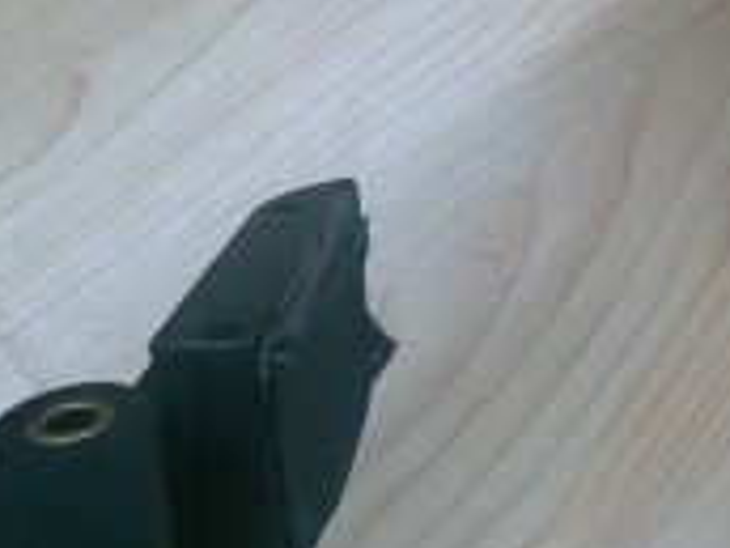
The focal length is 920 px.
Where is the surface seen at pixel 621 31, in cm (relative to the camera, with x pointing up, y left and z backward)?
(7.1, -7.5, -26.1)

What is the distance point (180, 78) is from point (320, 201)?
15.5 centimetres

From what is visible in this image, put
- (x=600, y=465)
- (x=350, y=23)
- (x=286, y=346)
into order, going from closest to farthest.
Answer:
(x=286, y=346) → (x=600, y=465) → (x=350, y=23)

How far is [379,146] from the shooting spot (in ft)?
0.799

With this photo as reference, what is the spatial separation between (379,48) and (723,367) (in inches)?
4.95

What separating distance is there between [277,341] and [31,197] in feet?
0.558

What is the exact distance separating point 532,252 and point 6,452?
0.172 m

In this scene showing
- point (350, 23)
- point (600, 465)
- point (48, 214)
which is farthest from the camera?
point (350, 23)

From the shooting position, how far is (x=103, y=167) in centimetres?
24.0

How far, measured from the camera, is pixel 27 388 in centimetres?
21.7

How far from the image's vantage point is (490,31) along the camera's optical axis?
0.853 feet

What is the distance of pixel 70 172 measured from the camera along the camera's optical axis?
9.43 inches

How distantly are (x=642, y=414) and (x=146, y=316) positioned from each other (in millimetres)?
118

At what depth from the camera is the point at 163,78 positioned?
0.251 metres

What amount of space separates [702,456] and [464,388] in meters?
0.059

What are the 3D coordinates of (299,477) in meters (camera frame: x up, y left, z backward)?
(-0.018, 0.005, -0.086)

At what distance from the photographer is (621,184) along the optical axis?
240 mm

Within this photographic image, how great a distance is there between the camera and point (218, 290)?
0.296ft

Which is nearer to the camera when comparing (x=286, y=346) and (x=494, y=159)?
(x=286, y=346)

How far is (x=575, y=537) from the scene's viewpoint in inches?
7.99

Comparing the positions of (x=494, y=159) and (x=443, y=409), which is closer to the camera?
(x=443, y=409)

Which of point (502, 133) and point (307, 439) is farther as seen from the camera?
point (502, 133)

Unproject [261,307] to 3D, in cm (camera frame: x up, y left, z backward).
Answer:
(-0.3, 0.9, -8.6)
